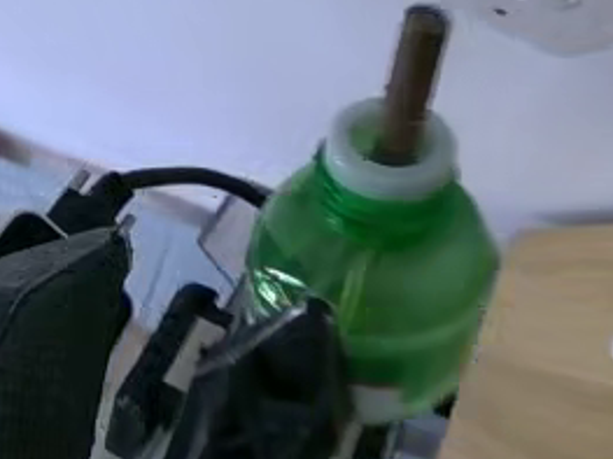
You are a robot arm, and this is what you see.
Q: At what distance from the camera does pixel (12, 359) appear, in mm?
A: 75 millimetres
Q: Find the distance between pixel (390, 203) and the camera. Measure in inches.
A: 5.7 inches
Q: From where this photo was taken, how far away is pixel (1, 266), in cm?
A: 8.7 centimetres
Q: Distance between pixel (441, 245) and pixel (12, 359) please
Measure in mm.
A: 88 millimetres
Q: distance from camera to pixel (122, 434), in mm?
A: 214 millimetres
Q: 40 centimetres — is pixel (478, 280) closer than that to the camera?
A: yes
